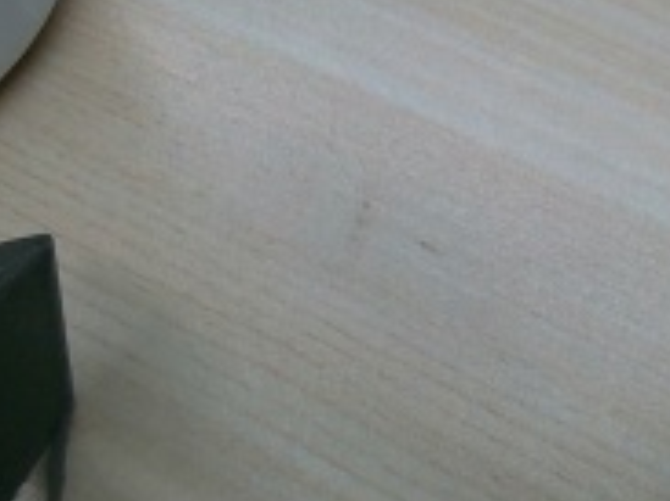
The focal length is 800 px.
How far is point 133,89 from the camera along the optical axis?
12.1cm

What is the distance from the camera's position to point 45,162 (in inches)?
4.58

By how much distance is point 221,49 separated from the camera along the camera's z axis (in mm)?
123

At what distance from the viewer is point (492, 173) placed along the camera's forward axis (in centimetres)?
11.2

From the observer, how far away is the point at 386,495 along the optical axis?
0.311 ft

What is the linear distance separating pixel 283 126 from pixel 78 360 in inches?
1.68

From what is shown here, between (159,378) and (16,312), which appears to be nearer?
(16,312)

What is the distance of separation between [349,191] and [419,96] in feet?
0.062

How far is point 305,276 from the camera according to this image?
0.107 metres

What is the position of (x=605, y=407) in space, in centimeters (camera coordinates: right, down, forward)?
(3.4, 1.9, 9.7)

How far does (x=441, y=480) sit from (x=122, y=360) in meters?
0.043

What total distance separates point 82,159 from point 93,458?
0.140ft

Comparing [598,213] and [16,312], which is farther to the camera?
[598,213]

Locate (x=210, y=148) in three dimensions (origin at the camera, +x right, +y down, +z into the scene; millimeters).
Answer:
(-18, -15, 116)

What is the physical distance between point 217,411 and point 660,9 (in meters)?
0.091

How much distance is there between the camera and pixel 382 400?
0.100 meters

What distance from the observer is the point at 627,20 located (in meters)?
0.121

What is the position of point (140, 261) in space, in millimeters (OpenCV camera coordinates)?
(-26, 1, 109)

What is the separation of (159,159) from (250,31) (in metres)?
0.026

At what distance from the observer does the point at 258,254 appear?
0.109 meters

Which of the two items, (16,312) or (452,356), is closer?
(16,312)
